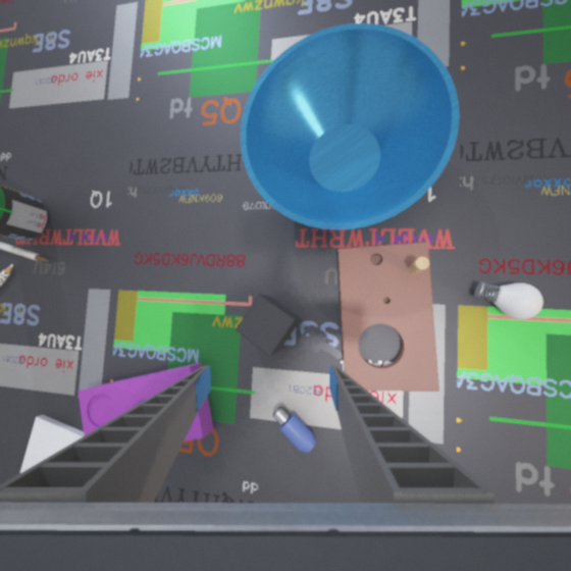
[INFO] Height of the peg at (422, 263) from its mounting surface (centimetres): 3.2 cm
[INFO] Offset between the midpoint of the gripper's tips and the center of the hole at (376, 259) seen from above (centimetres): 9.9 cm
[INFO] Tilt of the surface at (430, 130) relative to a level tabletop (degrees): 53°
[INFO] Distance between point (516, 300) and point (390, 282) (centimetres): 9.3 cm
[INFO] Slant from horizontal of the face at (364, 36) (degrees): 66°
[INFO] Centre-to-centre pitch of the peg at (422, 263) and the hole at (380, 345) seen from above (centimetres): 7.2 cm
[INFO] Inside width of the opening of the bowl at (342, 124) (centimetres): 16.0 cm
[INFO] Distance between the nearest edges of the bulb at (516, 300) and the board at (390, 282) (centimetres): 3.4 cm
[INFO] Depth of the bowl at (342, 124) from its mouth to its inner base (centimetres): 5.6 cm
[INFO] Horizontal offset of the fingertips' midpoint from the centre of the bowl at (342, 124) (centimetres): 18.2 cm
